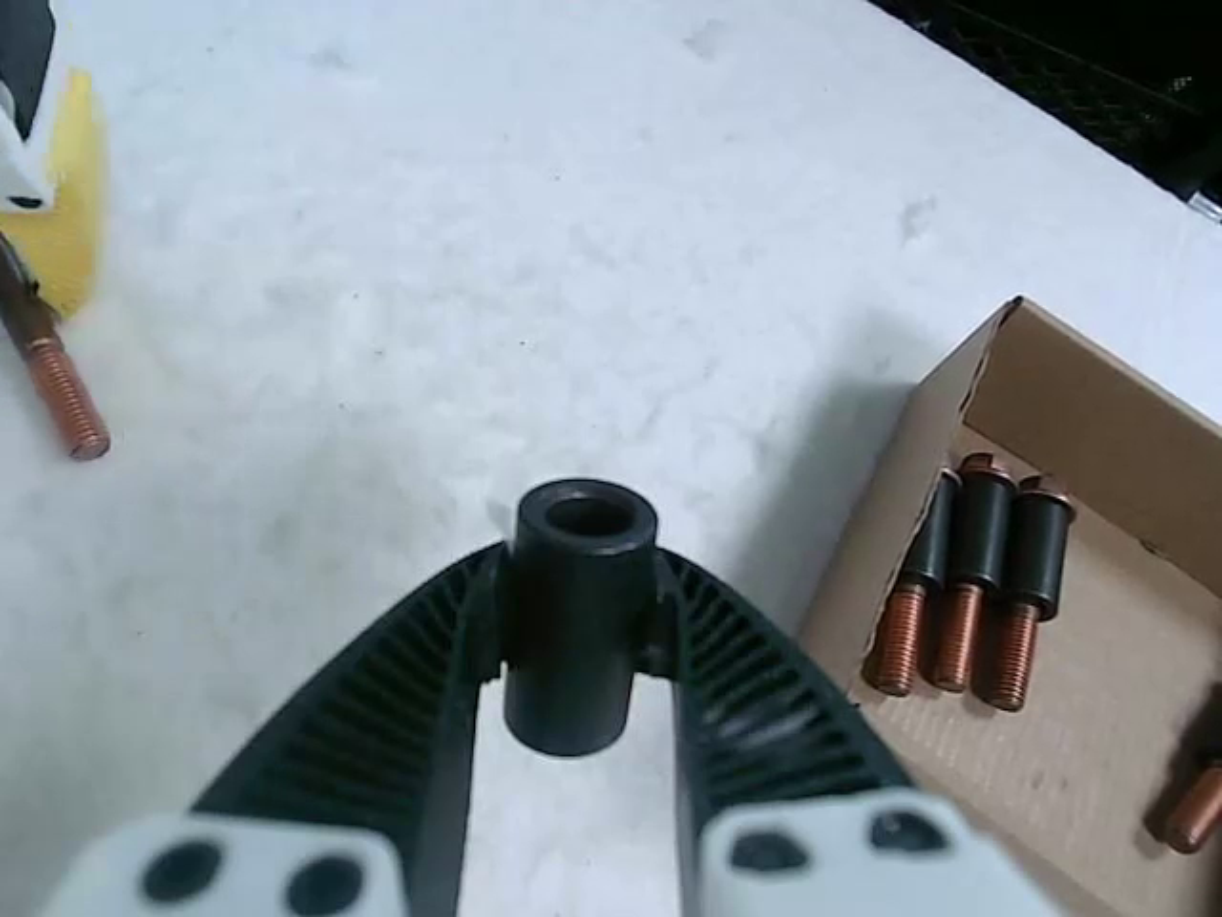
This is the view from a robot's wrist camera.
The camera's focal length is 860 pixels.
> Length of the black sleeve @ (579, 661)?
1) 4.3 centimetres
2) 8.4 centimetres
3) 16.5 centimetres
1
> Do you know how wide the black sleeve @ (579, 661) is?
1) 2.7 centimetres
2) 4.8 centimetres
1
